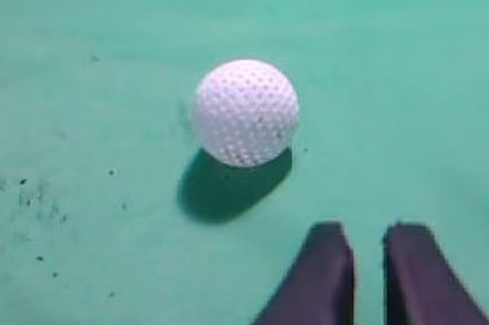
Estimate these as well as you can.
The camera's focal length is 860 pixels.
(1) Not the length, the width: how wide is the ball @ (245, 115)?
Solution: 0.038 m
